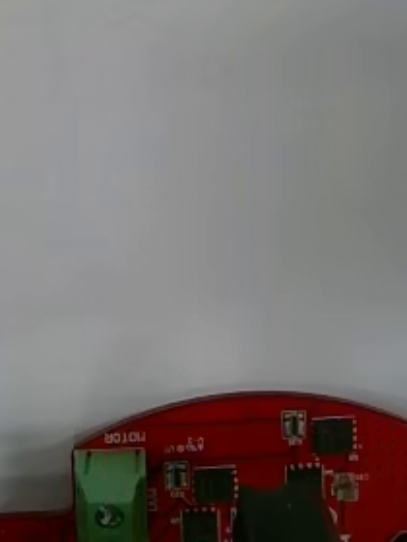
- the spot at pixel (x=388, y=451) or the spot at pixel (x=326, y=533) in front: The spot at pixel (x=326, y=533)
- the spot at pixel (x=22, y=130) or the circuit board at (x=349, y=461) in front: The spot at pixel (x=22, y=130)
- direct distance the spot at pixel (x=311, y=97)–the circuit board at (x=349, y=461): 56 mm
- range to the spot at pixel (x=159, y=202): 106 mm
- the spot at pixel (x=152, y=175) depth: 104 mm
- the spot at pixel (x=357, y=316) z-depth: 117 mm
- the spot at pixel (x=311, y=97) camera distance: 103 mm
